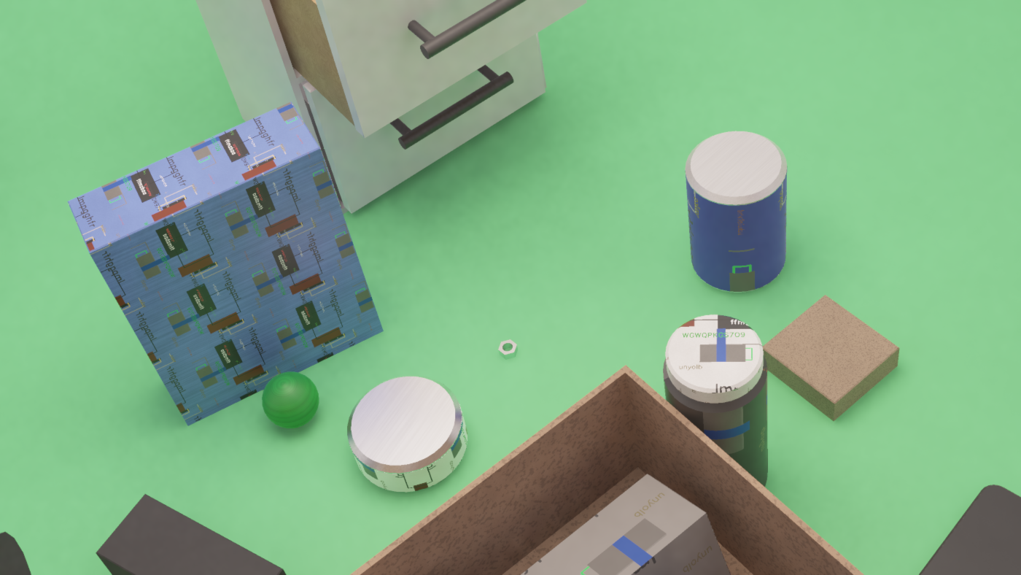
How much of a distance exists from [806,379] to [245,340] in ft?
1.36

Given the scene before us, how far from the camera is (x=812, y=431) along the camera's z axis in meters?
1.02

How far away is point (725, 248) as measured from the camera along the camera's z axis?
3.502 ft

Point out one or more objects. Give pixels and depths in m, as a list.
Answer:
- can [408, 433]: 1.028 m
- nut [508, 353]: 1.096 m

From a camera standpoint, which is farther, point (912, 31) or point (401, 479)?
point (912, 31)

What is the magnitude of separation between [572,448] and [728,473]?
0.366ft

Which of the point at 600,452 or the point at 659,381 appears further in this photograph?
the point at 659,381

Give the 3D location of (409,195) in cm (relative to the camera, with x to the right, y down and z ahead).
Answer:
(-8.7, -7.9, 122.6)

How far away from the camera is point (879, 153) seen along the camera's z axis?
1180 mm

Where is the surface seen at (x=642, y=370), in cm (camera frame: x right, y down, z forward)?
(9.9, 6.2, 107.7)

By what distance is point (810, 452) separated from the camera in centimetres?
101.3

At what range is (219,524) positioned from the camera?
104.4cm

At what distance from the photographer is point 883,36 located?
4.153 ft

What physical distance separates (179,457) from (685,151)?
1.595 ft

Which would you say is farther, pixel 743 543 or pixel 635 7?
pixel 635 7

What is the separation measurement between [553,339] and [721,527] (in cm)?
22.3

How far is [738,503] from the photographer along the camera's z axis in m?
0.90

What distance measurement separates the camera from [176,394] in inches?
42.24
